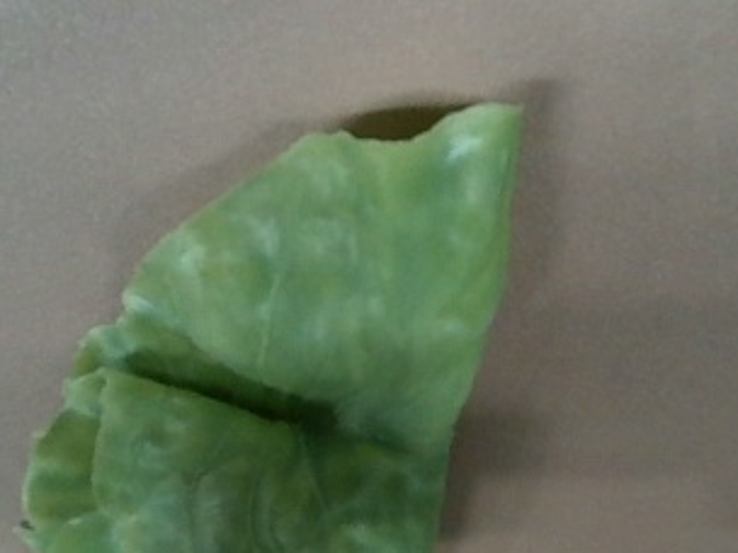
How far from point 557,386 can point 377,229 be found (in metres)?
0.05

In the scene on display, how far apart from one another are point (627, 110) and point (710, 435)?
0.07 meters

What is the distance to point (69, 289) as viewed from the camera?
174 millimetres

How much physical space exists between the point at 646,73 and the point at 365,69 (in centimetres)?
4.4

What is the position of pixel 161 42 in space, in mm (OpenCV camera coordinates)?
(-34, -38, 152)

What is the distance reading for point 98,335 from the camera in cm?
17.6

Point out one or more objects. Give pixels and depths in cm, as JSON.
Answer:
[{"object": "wrinkly green lettuce", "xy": [287, 396], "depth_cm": 16.8}]

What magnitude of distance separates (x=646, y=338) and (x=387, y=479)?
0.05m

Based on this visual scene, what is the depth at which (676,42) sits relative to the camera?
0.475 ft

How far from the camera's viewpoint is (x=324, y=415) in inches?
6.66

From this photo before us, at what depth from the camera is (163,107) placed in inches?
6.18

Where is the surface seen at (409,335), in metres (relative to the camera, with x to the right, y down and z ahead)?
(0.007, 0.010, 0.155)

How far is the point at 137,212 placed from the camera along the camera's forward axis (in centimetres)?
16.6

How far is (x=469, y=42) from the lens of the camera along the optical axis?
0.485 feet

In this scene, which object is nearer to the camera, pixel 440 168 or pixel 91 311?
pixel 440 168

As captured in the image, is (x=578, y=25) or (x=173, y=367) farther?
(x=173, y=367)

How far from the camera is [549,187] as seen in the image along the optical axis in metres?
0.16

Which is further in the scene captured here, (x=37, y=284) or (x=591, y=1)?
(x=37, y=284)
